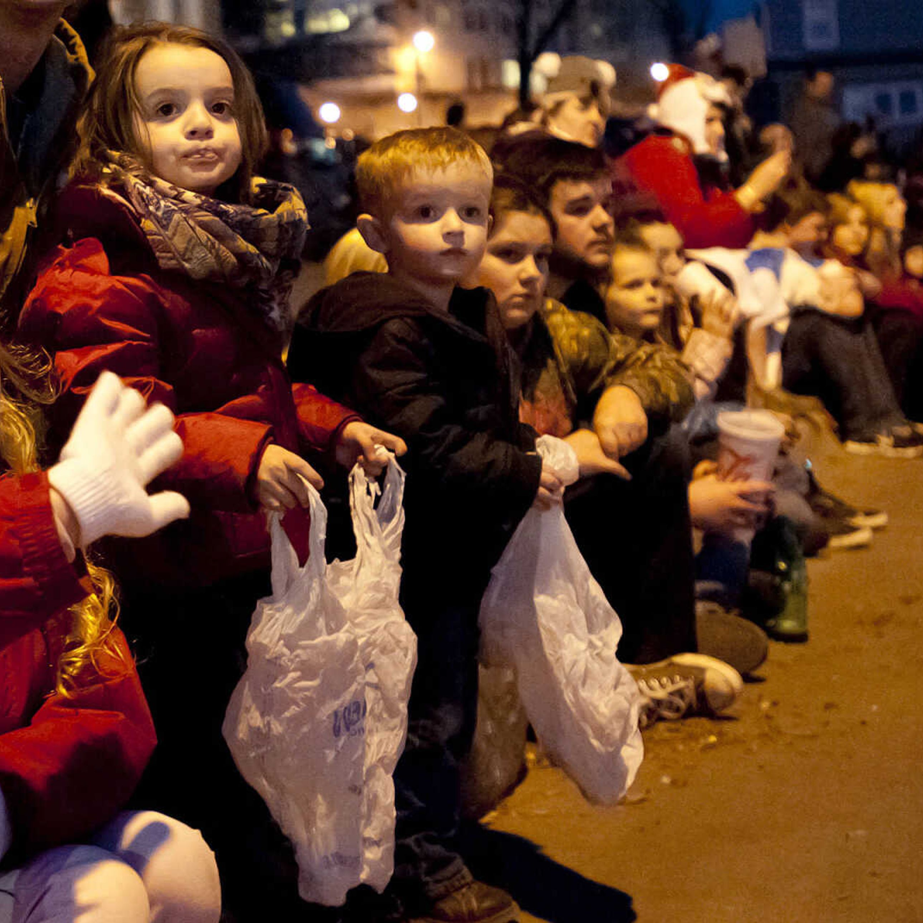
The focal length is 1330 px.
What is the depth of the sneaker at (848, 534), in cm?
523.8
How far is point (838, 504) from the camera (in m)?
5.426
